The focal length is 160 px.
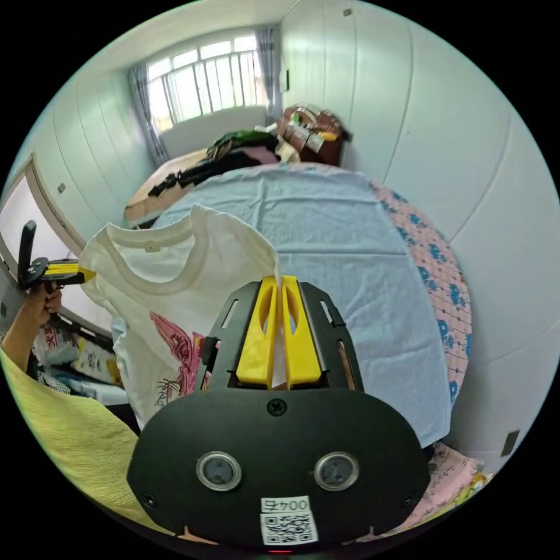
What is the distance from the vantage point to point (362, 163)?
84.5 centimetres

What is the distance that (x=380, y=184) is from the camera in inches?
25.71

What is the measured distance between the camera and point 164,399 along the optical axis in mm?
244

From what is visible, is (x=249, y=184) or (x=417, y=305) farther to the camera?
(x=249, y=184)

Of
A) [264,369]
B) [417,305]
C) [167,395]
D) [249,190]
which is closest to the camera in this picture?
[264,369]

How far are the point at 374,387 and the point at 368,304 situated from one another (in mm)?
186

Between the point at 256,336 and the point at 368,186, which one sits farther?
the point at 368,186

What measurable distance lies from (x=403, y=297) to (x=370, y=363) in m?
0.20

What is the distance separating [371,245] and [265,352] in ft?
1.60

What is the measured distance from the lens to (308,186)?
1.980 feet

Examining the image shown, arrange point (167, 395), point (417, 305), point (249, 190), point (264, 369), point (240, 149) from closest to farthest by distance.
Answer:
point (264, 369) < point (167, 395) < point (417, 305) < point (249, 190) < point (240, 149)

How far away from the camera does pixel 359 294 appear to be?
364mm

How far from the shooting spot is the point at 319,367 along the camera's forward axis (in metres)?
0.06

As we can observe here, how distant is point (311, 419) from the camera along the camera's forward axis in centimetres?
4.1

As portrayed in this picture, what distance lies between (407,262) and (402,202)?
400mm

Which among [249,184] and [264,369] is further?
[249,184]

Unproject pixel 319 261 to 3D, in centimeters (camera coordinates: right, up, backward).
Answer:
(10.2, 6.0, -41.5)

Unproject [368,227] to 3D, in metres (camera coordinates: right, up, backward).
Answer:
(0.291, 0.186, -0.477)

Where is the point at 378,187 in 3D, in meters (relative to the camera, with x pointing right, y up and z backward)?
(0.484, 0.474, -0.635)

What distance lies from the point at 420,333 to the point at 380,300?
14.1 centimetres

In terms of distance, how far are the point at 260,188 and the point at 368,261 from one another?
19.93 inches

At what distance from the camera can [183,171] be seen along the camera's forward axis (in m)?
1.38

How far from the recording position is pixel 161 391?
25.4 cm
